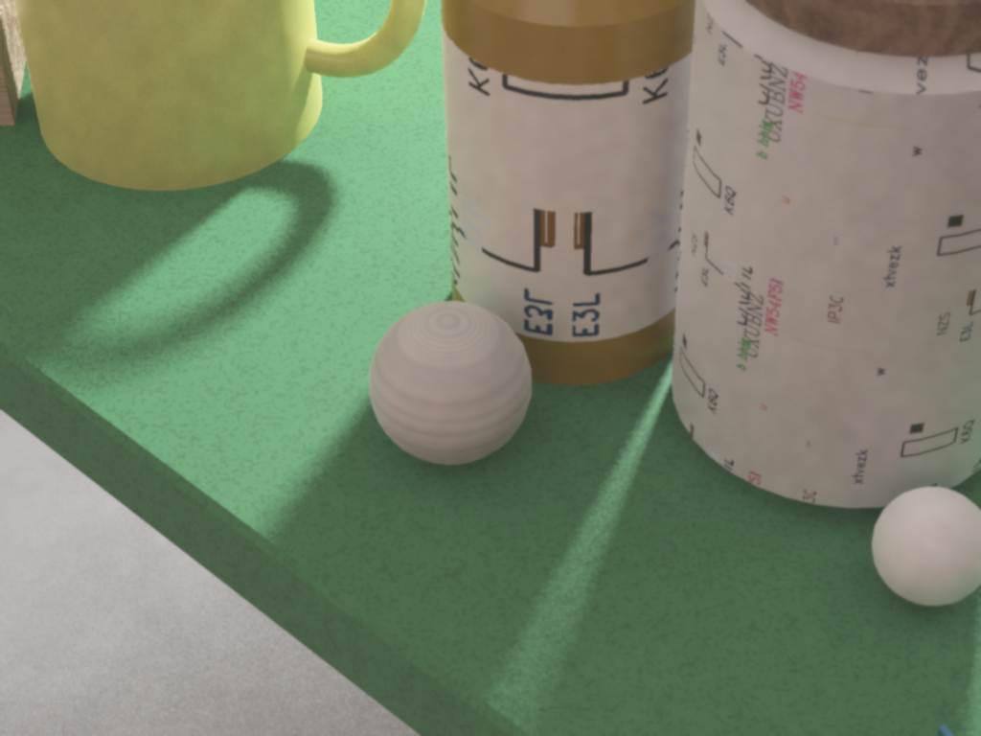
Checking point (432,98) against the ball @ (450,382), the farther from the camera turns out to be point (432,98).
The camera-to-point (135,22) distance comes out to 516 mm.
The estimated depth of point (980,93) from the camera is 369 mm.
